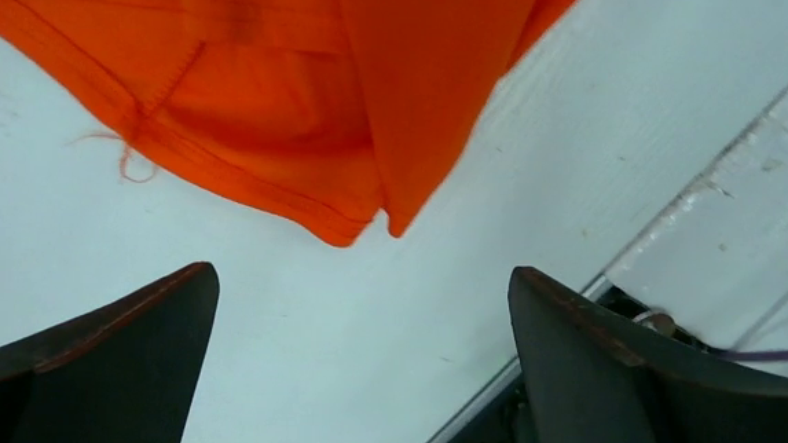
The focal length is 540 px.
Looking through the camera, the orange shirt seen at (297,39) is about 9.9 in away.
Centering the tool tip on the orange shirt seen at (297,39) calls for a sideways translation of 1.4 in left.
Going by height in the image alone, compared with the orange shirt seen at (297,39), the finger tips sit lower.
